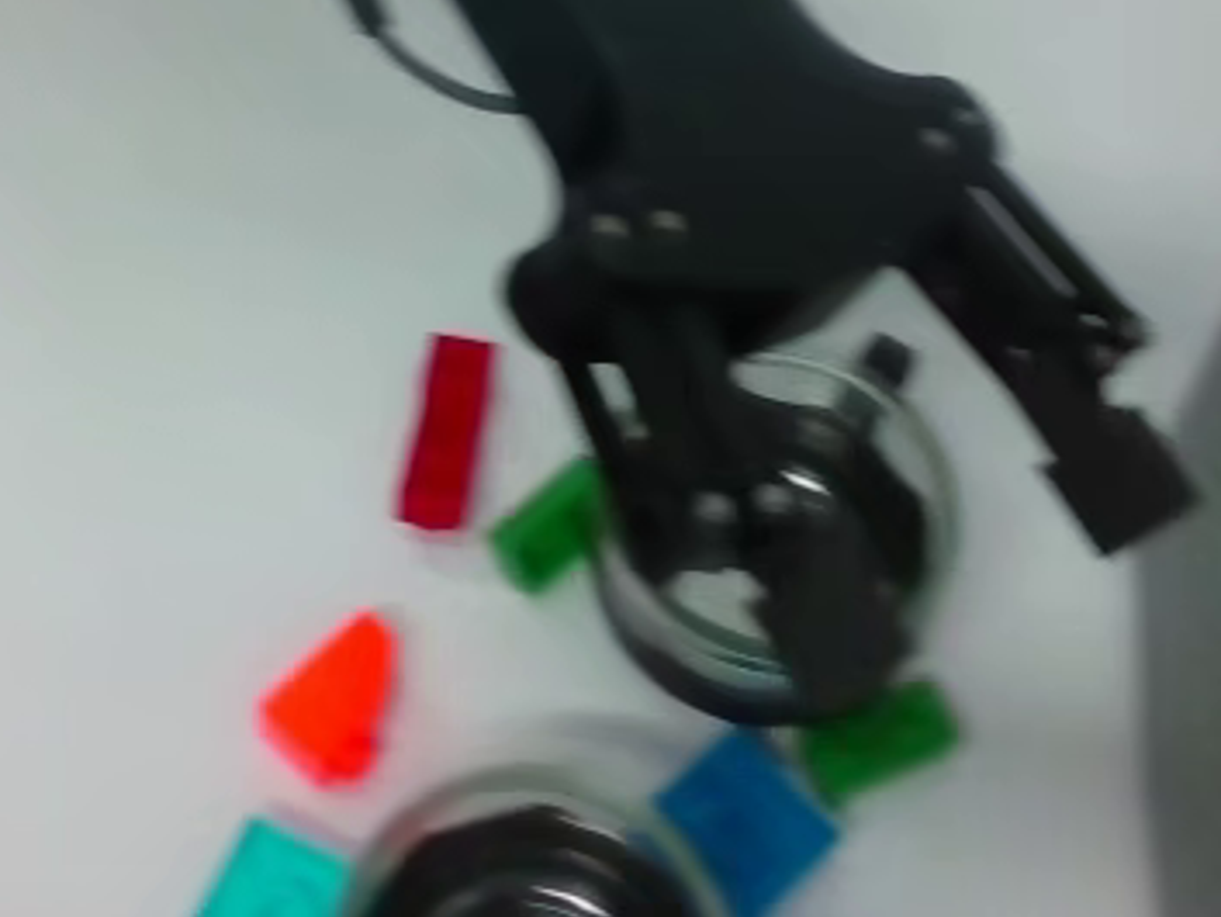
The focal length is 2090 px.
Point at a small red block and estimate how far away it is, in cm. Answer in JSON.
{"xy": [458, 382], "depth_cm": 48.7}
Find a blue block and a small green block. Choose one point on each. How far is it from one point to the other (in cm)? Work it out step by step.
Blue block: pixel (748, 821), depth ≈ 43.0 cm
Small green block: pixel (856, 752), depth ≈ 44.4 cm
Difference across the image ≈ 2.7 cm
Depth difference = 44.4 - 43.0 = 1.4 cm
Total distance = √(difference across the image² + depth difference²) = √(2.7² + 1.4²) = 3.0 cm
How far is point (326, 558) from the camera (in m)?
0.474
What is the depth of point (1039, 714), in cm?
46.0
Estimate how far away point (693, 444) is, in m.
0.291
